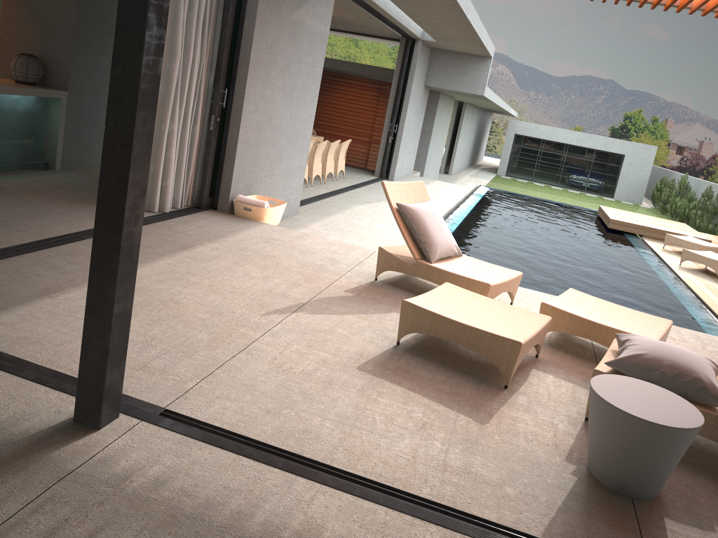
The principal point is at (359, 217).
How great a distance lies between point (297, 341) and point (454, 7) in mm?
6756

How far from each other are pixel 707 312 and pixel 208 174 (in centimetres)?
618

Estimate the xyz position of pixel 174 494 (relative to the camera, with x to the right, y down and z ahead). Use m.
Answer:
(-0.63, 0.96, 2.13)

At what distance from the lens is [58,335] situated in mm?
3171

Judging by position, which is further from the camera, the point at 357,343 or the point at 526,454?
the point at 357,343

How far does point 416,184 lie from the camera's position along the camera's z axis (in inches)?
218

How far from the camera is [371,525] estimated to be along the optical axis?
7.11 ft

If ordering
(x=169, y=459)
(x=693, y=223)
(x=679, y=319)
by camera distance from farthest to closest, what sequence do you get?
(x=693, y=223)
(x=679, y=319)
(x=169, y=459)

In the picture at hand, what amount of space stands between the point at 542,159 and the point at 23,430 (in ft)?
97.8

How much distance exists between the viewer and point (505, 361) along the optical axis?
139 inches

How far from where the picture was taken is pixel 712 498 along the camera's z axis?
2799 millimetres

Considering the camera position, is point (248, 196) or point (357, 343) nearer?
point (357, 343)

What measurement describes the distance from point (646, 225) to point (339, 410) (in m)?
12.0

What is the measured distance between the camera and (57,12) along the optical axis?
687 centimetres

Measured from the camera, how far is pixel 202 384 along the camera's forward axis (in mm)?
2948

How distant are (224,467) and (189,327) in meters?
1.36

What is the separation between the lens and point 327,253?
5772 mm

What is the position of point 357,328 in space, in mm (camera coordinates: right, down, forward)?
(-7, 729, 4033)

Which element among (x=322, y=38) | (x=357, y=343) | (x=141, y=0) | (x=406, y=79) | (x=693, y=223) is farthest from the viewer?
(x=693, y=223)

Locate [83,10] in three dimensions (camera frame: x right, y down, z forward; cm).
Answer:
(-308, -231, 691)

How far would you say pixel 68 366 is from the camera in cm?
289

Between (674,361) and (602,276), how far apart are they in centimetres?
557

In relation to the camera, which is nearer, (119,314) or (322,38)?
(119,314)
